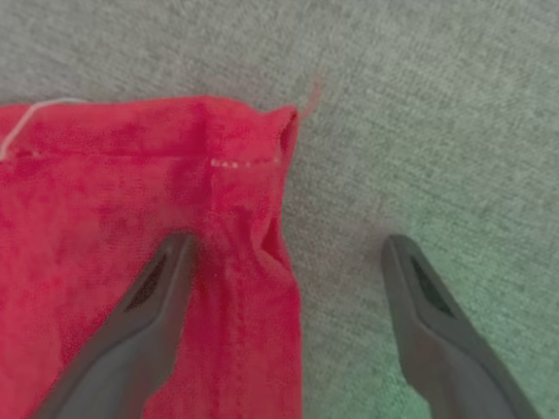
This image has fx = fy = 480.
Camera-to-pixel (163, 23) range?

101 millimetres.

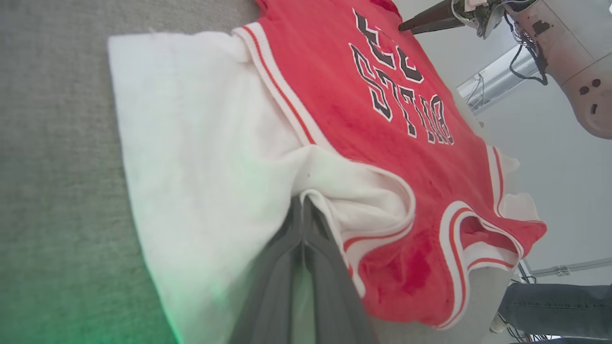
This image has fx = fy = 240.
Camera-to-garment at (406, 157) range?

172 millimetres.

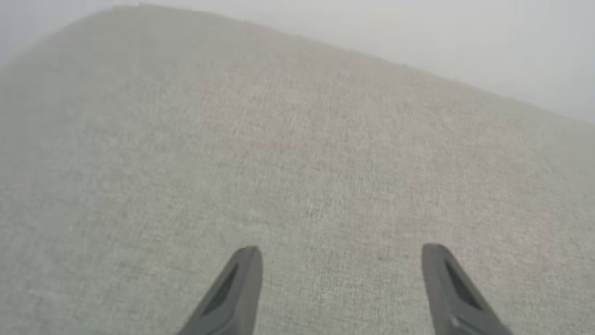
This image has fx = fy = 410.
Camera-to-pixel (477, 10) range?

589 millimetres.

